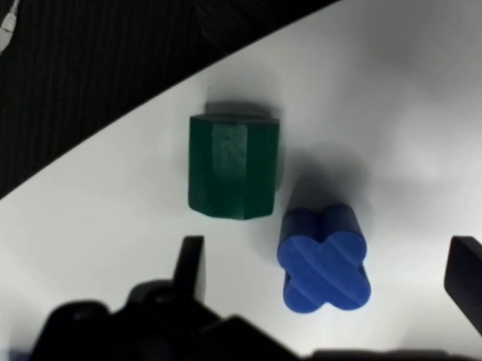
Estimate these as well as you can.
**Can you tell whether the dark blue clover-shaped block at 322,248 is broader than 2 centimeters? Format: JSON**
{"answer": true}

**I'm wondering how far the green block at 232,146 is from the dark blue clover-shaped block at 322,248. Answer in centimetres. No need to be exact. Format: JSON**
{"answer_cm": 6}

